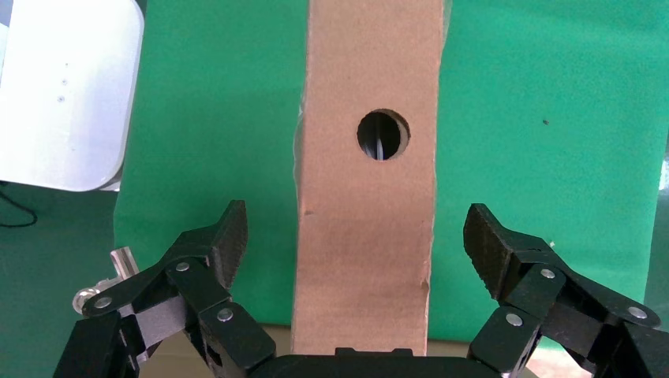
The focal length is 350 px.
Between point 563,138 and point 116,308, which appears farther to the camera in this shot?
point 563,138

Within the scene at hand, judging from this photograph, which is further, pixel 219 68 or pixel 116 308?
pixel 219 68

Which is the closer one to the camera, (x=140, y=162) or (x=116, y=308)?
(x=116, y=308)

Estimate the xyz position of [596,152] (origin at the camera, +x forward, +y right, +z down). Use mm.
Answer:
(405, 308, -48)

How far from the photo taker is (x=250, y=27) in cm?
40.1

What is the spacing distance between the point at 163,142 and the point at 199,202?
0.274 feet

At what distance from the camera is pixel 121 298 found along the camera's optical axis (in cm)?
8.9

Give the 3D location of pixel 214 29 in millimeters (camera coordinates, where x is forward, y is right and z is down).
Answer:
(405, -144, -194)

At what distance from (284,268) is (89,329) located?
33.1 cm

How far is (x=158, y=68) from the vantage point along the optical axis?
0.406 meters

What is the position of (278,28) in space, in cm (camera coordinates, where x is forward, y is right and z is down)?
(39.8, -6.7, -19.1)

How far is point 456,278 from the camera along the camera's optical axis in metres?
0.408

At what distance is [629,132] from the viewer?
40.5 centimetres

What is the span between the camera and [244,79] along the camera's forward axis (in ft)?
1.322

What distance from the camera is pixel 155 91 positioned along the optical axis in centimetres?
40.6

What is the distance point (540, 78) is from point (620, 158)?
136 mm

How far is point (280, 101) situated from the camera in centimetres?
40.2

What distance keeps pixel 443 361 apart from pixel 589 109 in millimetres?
455

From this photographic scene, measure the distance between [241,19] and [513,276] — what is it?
1.341ft

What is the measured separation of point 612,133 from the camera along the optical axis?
405 millimetres

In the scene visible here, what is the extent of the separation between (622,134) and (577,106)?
0.063 meters
